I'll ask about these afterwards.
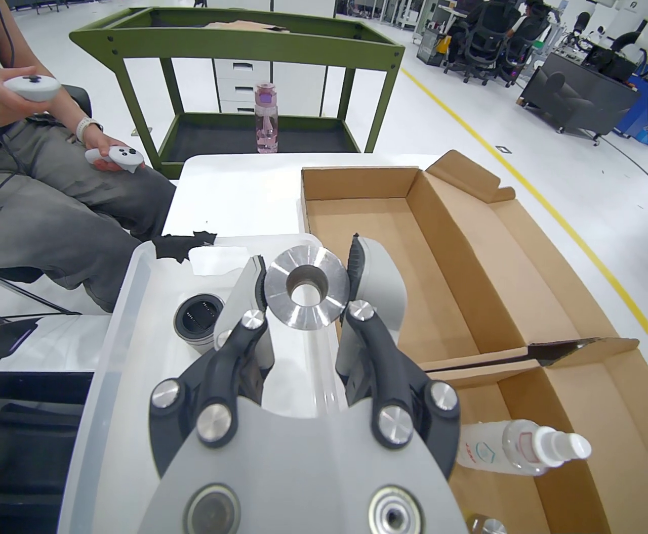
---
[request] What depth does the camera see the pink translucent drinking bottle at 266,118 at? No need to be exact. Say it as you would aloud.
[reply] seventy-nine centimetres
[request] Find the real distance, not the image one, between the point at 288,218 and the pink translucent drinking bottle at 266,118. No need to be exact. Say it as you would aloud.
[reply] fifty-five centimetres
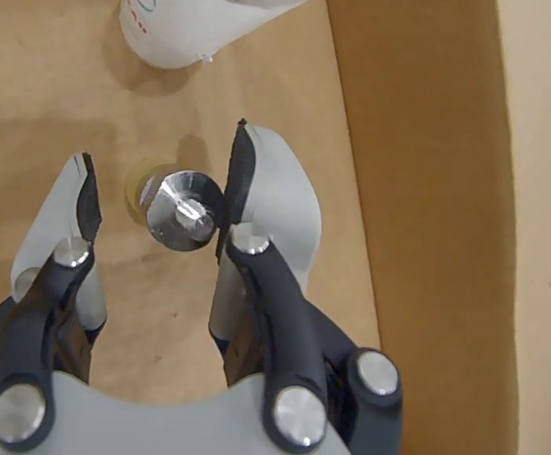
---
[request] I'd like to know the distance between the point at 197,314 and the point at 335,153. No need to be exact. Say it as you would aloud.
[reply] ten centimetres
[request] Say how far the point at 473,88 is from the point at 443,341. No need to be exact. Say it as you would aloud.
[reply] eleven centimetres
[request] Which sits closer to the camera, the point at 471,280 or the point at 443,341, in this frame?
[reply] the point at 471,280
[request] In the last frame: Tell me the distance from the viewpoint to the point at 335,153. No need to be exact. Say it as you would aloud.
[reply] eighteen centimetres
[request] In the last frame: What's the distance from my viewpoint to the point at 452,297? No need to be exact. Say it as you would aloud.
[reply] seventeen centimetres
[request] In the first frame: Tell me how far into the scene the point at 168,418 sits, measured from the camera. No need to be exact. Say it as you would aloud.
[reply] six centimetres
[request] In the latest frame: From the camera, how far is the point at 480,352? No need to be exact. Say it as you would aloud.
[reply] seventeen centimetres
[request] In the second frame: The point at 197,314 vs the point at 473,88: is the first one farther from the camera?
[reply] yep
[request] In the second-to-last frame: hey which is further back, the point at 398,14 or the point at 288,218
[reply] the point at 398,14
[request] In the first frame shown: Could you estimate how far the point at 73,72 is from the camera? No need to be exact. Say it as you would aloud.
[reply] two hundred thirty centimetres
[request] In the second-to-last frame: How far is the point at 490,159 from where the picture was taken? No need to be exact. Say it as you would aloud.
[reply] one hundred eighty-four centimetres
